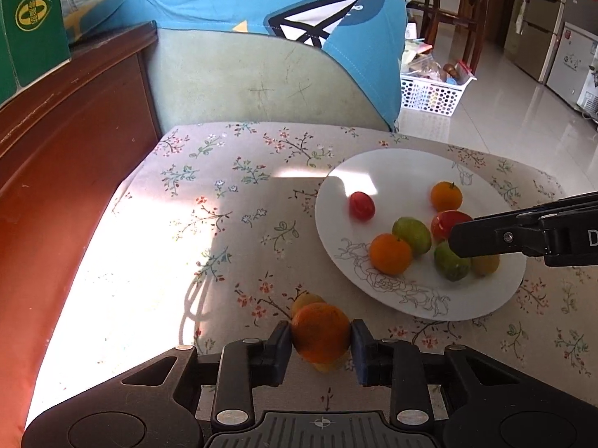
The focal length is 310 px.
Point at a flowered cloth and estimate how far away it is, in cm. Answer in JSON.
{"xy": [206, 248], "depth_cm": 24.0}
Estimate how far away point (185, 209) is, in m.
0.263
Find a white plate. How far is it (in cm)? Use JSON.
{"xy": [399, 177], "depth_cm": 29.6}
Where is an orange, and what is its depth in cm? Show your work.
Position in the image: (390, 254)
Endpoints: (370, 244), (409, 265)
Size in pixels = sqrt((409 - 370)**2 + (265 - 244)**2) = 44 px
Physical size ~ 3.1 cm
Distance from the camera = focal length * physical size / size in pixels = 310 * 3.1 / 44 = 21.8 cm
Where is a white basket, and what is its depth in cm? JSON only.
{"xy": [420, 94], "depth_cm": 107.8}
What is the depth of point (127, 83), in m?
0.249
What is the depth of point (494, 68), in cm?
203.8
